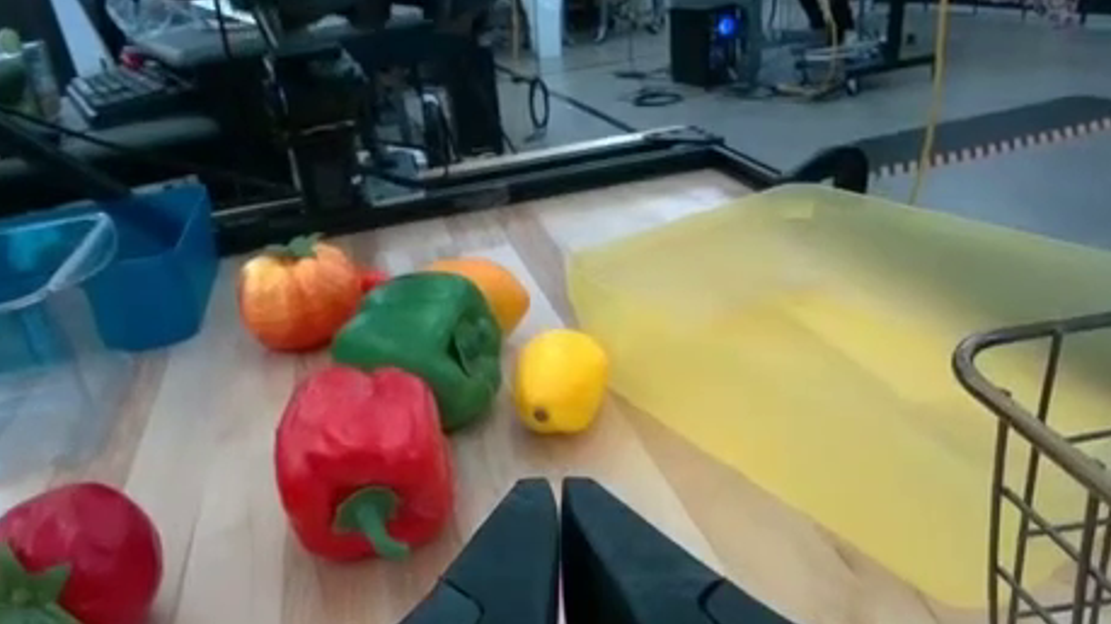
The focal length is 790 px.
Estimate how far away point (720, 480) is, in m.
0.35
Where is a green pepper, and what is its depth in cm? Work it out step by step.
Location: (419, 327)
Endpoints: (365, 297), (498, 381)
Span in the image = √((498 − 365)² + (381 − 297)²) = 157 px
Actual span ≈ 8.2 cm
Distance from the camera = focal length × actual span ÷ span in the image = 790 × 8.2 ÷ 157 = 41.3 cm
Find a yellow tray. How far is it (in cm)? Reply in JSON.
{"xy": [780, 313], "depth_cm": 48.2}
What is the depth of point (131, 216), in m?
0.69
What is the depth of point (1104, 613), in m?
0.27
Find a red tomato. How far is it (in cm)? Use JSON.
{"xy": [54, 593], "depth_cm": 27.0}
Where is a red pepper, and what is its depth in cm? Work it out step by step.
Location: (361, 451)
Endpoints: (363, 371), (363, 557)
Span in the image = 557 − 371 = 186 px
Actual span ≈ 7.8 cm
Distance from the camera = focal length × actual span ÷ span in the image = 790 × 7.8 ÷ 186 = 33.1 cm
